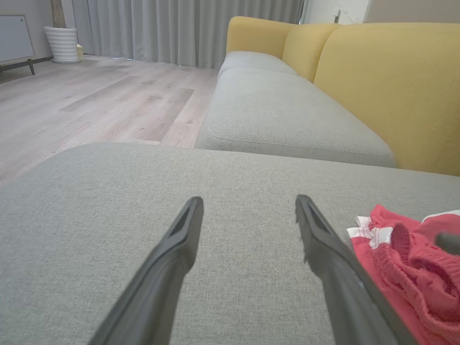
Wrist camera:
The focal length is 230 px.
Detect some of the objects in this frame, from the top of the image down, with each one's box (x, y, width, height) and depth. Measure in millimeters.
- gray curtain: [73, 0, 230, 68]; 3204 mm
- white plant pot: [44, 26, 36, 37]; 2527 mm

